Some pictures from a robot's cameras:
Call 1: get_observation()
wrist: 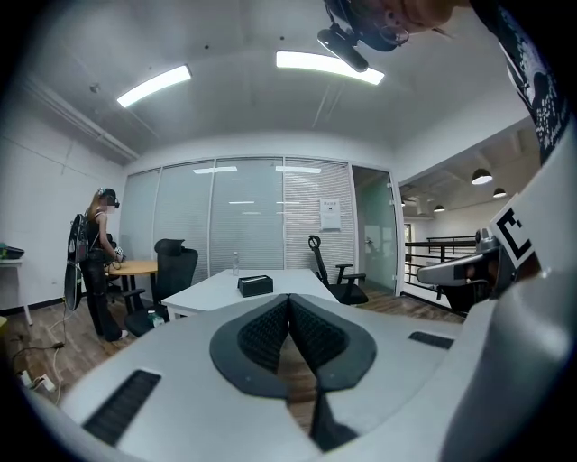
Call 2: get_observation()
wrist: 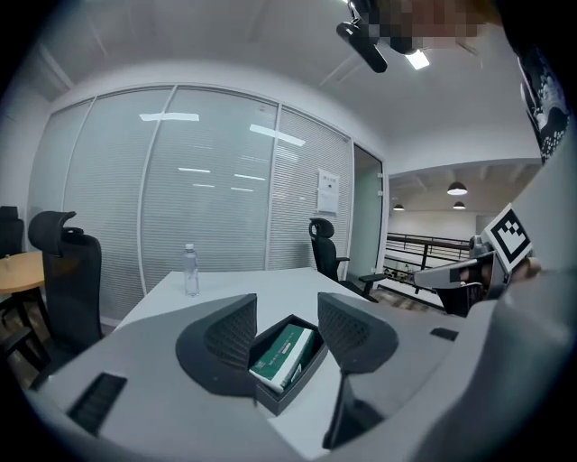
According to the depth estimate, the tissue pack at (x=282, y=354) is 21 centimeters from the camera.
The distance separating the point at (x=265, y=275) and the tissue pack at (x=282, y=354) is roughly 65 centimeters.
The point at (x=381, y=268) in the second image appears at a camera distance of 208 centimeters.
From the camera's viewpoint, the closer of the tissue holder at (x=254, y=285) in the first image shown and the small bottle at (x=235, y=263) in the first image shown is the tissue holder.
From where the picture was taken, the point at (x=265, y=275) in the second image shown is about 85 centimeters away.
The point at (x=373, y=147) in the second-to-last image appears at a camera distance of 211 centimeters.
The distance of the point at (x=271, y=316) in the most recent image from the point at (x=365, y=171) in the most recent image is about 263 centimeters.
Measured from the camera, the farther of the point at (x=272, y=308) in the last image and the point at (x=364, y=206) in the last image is the point at (x=364, y=206) in the last image.
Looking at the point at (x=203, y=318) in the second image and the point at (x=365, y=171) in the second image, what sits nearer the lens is the point at (x=203, y=318) in the second image.
